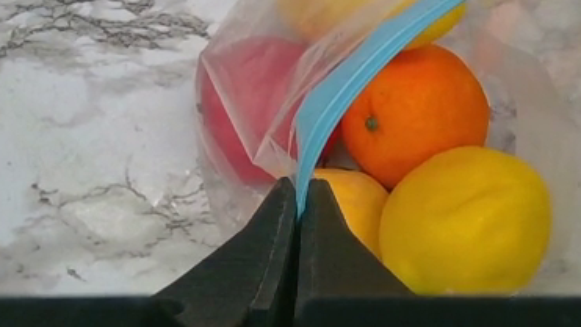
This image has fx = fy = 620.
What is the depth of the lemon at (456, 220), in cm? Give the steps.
Physical size ≈ 6.8 cm
Edge pixels: (381, 220), (550, 220)
Apparent size = 550 - 381 = 169 px
Distance = focal length · physical size / apparent size = 620 · 6.8 / 169 = 24.9 cm
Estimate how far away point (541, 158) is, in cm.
36.1
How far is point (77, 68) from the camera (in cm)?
36.4
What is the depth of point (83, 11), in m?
0.371
